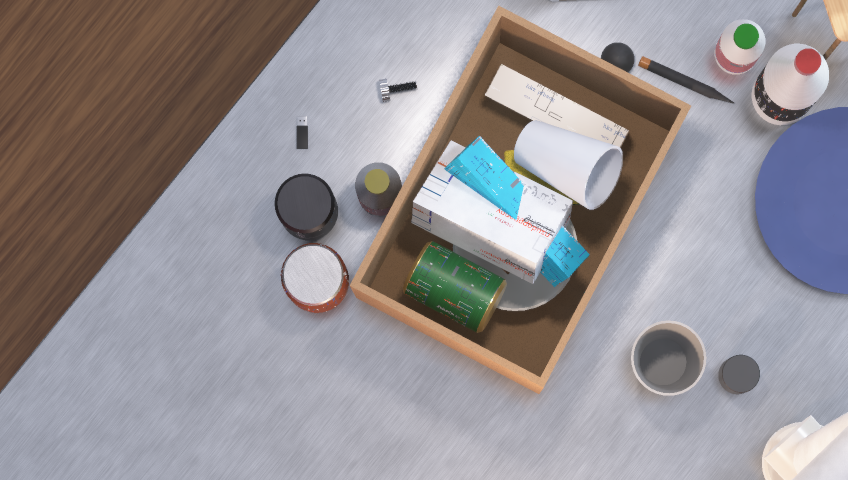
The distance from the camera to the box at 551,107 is 12.2 feet.
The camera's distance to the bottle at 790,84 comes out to 11.8 feet.
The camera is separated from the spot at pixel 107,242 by 14.6 feet.
